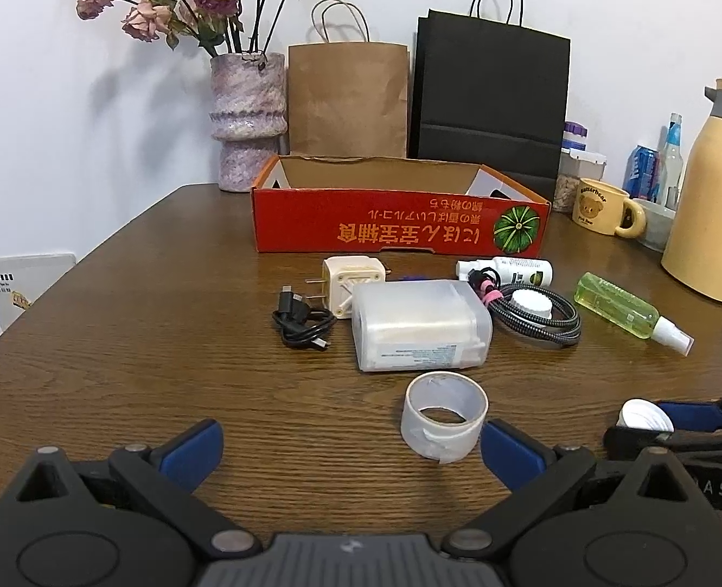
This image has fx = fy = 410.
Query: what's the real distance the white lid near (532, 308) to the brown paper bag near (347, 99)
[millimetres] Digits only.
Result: 494
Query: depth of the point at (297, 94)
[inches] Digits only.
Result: 25.4
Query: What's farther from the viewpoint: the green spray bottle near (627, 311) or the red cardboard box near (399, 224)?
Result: red cardboard box
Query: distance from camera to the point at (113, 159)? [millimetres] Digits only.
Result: 723
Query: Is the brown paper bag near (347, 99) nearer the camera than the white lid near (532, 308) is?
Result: No
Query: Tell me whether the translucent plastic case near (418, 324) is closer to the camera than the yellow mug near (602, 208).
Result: Yes
